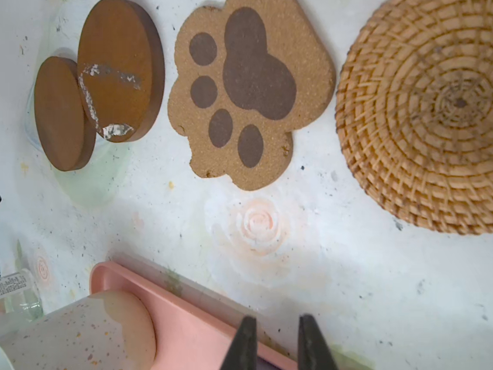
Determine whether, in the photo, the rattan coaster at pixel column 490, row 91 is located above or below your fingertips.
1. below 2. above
2
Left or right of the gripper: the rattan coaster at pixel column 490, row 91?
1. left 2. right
2
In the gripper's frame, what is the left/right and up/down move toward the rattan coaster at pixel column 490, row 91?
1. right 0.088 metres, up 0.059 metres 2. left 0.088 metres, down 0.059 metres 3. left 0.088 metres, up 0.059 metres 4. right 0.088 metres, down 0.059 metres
1
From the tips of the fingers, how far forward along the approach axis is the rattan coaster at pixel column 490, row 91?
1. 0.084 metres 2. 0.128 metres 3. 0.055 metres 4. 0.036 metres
3
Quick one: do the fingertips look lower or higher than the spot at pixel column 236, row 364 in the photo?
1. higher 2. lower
1
